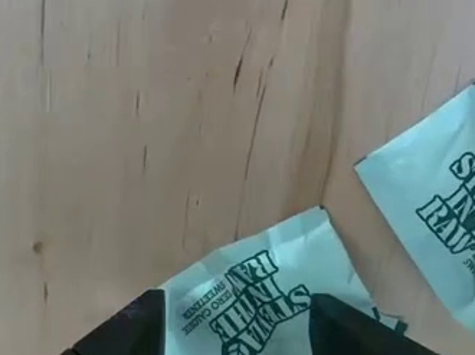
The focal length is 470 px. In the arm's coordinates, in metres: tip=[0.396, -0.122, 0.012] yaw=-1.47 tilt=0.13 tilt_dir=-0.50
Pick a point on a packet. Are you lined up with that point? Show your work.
Packet: at (245, 337)
Going straight down, the gripper lands at: (239, 302)
Gap right in the picture ~ 0.002 m
Gap up in the picture ~ -0.010 m
Picture right, in the arm's axes = (cos(yaw), sin(yaw)) = (cos(-1.47), sin(-1.47)) = (0.101, -0.995)
Picture up, in the arm's axes = (-sin(yaw), cos(yaw)) = (0.995, 0.101)
Move = gap right * picture right + gap up * picture up = 0.002 * (0.101, -0.995) + (-0.010) * (0.995, 0.101) = (-0.010, -0.003) m
Target = tip + move = (0.396, -0.122) + (-0.010, -0.003) = (0.386, -0.125) m
Length of the move = sqrt((-0.010)**2 + (-0.003)**2) = 0.010 m
Lined up (within 0.02 m)? 0.010 < 0.02, so yes
